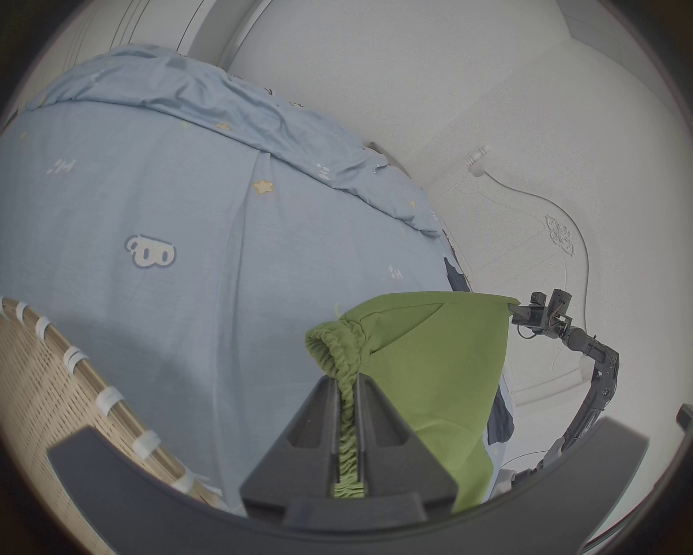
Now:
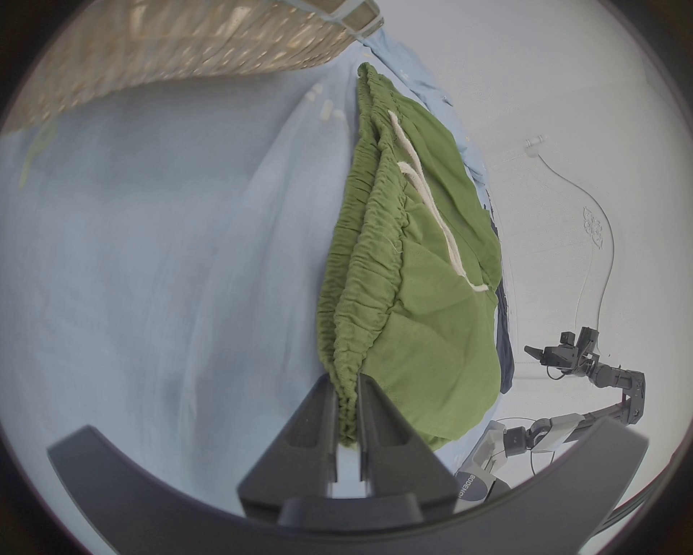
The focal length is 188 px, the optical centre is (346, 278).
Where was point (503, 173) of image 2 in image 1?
[453, 202]
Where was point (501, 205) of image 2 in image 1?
[460, 239]
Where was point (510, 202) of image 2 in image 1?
[469, 233]
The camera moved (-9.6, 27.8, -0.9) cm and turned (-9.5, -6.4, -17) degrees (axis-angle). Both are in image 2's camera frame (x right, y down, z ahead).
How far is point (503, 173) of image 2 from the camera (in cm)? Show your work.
In image 1: (453, 202)
Lens distortion: too large to triangulate
Depth by eye ≈ 88.8 cm
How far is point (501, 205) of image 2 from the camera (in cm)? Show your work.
In image 1: (460, 239)
Lens distortion: too large to triangulate
Depth by eye ≈ 88.5 cm
